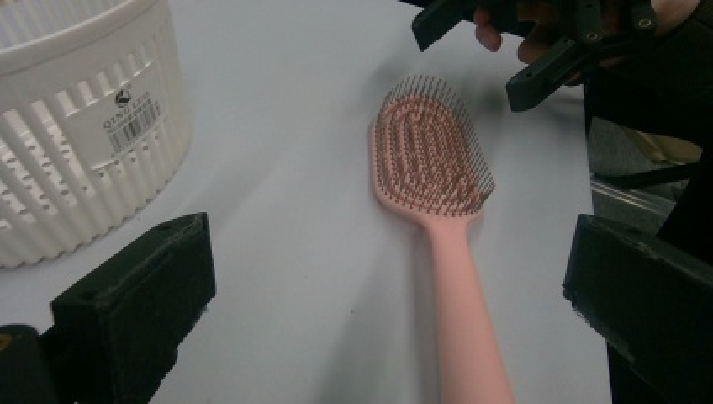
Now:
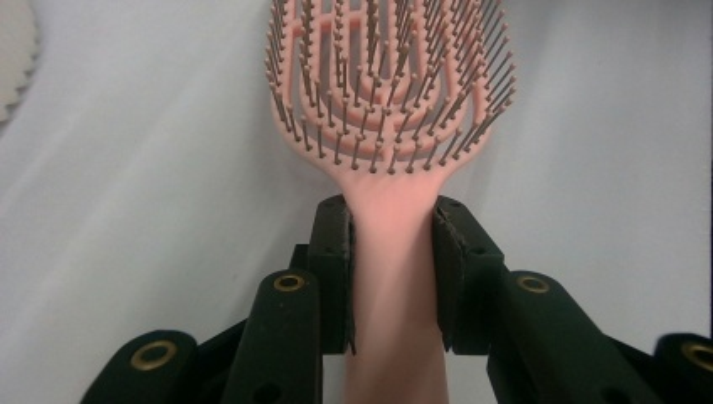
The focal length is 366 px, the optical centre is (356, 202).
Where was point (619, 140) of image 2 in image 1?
[538, 220]
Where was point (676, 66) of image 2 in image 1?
[568, 182]
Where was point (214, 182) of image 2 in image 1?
[292, 225]
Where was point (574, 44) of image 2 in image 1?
[507, 166]
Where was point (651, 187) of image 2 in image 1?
[560, 247]
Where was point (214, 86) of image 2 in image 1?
[291, 173]
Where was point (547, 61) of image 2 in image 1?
[491, 174]
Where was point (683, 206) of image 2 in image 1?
hidden
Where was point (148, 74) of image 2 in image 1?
[251, 163]
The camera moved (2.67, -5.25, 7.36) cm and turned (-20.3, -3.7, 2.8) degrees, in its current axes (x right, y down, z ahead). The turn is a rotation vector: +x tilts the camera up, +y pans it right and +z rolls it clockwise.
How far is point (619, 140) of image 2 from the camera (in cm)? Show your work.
Match in image 1: (538, 220)
Lens distortion: small
With the camera's turn undone = (538, 220) rotated by (20.3, 3.7, -2.8) degrees = (577, 74)
Parallax in y = 74 - 140 = -66 px
Pixels from centre = 74 - 202 = -128 px
Depth = (focal length * move down - pixels from centre * move ahead) / parallax = (366 * (-5.25) - (-128) * 7.36) / (-66) = (-1921.5 - (-942.08)) / (-66) = -979.42 / (-66) = 14.8 cm
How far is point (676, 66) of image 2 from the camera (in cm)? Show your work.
Match in image 1: (568, 182)
Lens distortion: small
With the camera's turn undone = (568, 182) rotated by (20.3, 3.7, -2.8) degrees = (619, 26)
Parallax in x = 619 - 676 = -57 px
Pixels from centre = 619 - 356 = 263 px
Depth = (focal length * move right - pixels from centre * move ahead) / parallax = (366 * 2.67 - 263 * 7.36) / (-57) = (977.22 - 1935.68) / (-57) = -958.46 / (-57) = 16.8 cm
